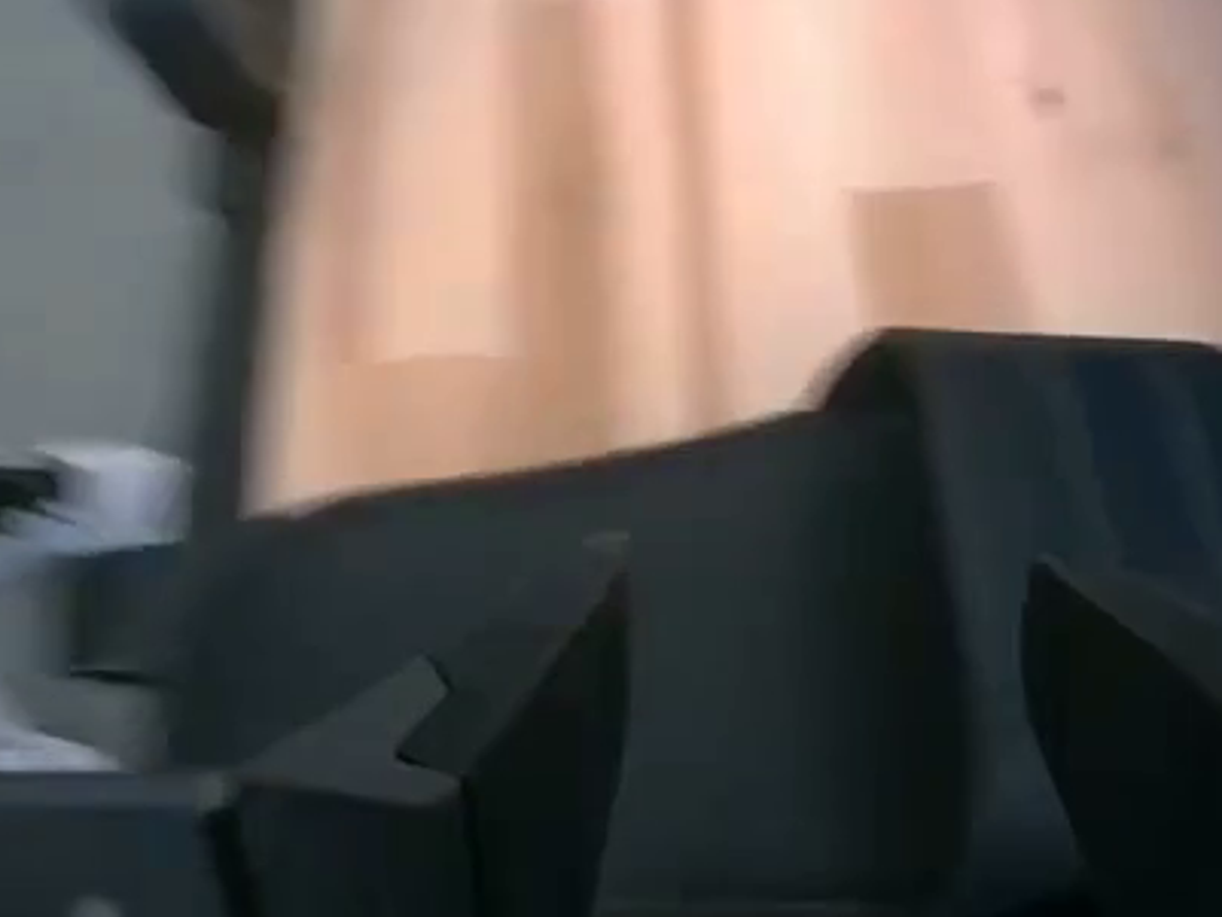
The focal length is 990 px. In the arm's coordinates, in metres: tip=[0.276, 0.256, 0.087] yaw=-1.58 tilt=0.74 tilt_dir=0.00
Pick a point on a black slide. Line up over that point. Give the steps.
Black slide: pixel (976, 577)
Spot straight below the gripper: (794, 654)
Gap right in the image ≈ 0.026 m
Gap up in the image ≈ 0.006 m
Image right, in the arm's axes = (cos(yaw), sin(yaw)) = (cos(-1.58), sin(-1.58)) = (-0.009, -1.000)
Image up, in the arm's axes = (-sin(yaw), cos(yaw)) = (1.000, -0.009)
Move = gap right · image right + gap up · image up = 0.026 · (-0.009, -1.000) + 0.006 · (1.000, -0.009) = (0.006, -0.026) m
New position = tip + move = (0.276, 0.256) + (0.006, -0.026) = (0.282, 0.230) m
Distance to move = √(0.006² + (-0.026)²) = 0.027 m
Lined up to begin with (within 0.02 m)? 0.027 ≥ 0.02, so no
